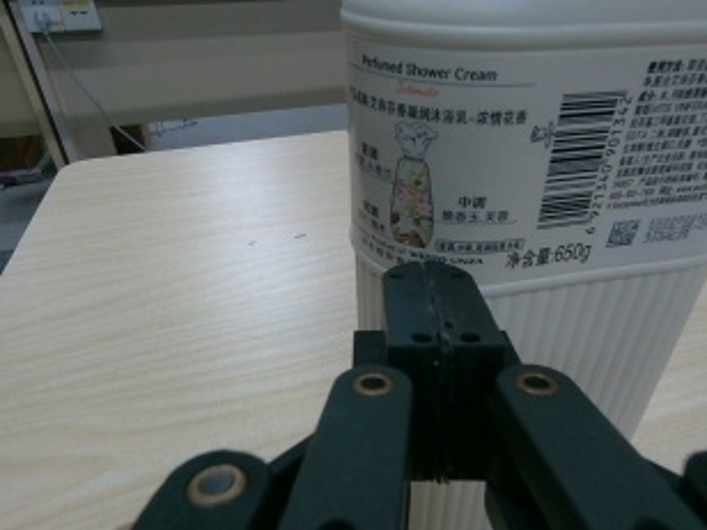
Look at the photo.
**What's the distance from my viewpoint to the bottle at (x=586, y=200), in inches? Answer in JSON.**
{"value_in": 4.5}

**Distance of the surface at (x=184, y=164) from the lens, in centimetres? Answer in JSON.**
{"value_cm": 47.1}

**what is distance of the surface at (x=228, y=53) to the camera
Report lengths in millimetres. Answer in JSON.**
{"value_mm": 1545}

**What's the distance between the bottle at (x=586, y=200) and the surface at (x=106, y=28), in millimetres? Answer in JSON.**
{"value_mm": 1642}

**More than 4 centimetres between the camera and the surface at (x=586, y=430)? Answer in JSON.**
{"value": true}

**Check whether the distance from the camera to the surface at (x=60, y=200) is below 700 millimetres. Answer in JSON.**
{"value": true}

